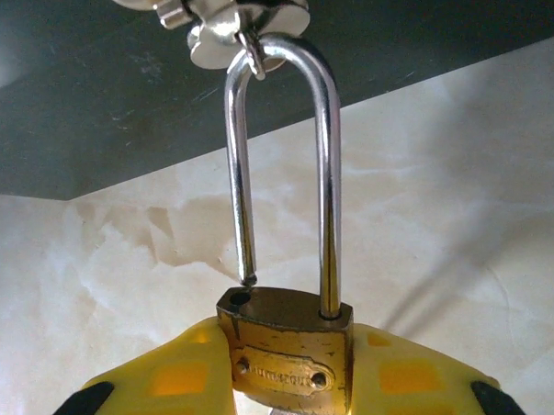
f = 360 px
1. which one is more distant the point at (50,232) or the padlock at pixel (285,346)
point at (50,232)
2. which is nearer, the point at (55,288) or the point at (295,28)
point at (295,28)
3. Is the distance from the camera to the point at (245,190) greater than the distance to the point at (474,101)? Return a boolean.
false
